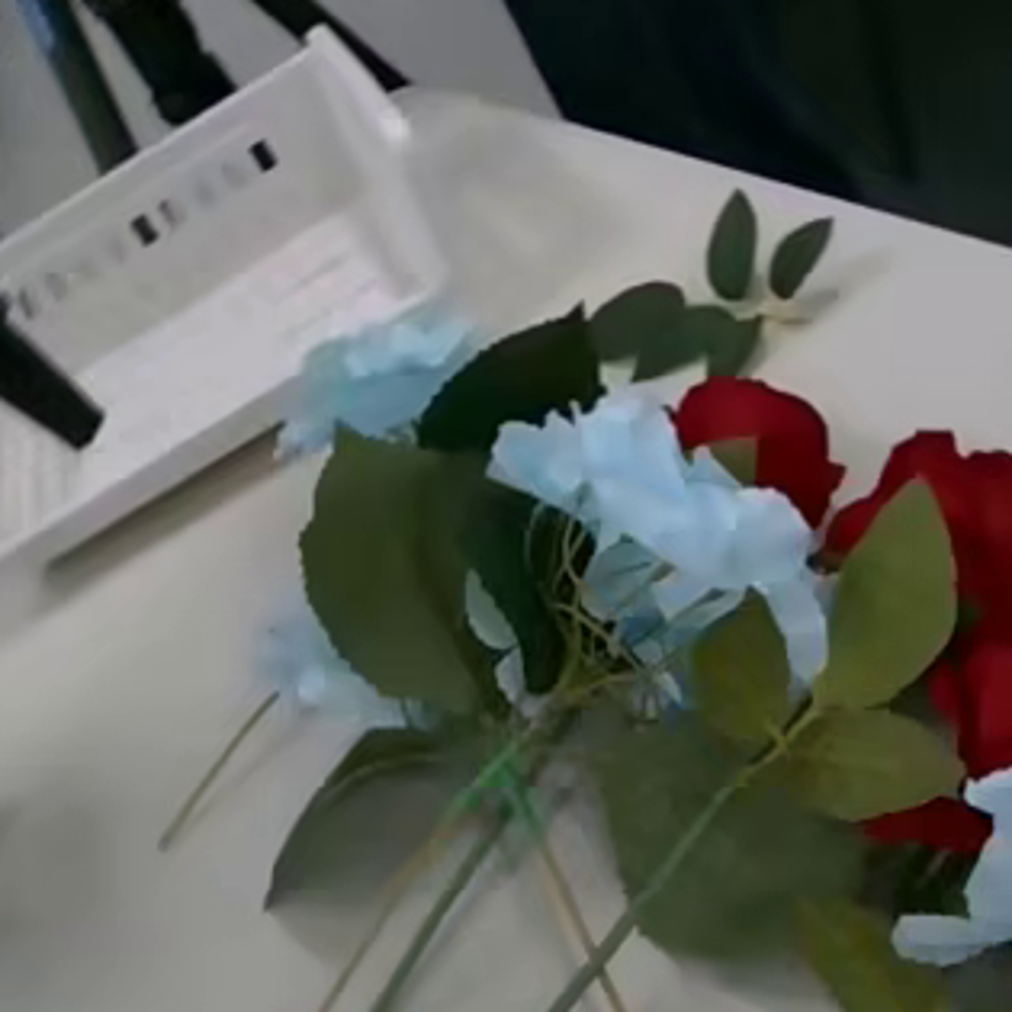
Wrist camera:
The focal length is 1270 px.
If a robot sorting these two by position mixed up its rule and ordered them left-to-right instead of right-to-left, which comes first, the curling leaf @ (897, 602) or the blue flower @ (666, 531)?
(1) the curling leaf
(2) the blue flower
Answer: (2)
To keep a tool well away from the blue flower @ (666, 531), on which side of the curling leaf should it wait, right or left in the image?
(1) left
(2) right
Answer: (2)
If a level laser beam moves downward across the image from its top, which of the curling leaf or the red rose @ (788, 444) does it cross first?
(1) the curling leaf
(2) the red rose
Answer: (2)
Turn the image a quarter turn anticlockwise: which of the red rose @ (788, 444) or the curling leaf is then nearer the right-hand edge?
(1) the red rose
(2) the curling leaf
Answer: (2)
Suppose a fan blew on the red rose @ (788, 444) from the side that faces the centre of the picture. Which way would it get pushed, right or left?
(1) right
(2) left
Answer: (1)
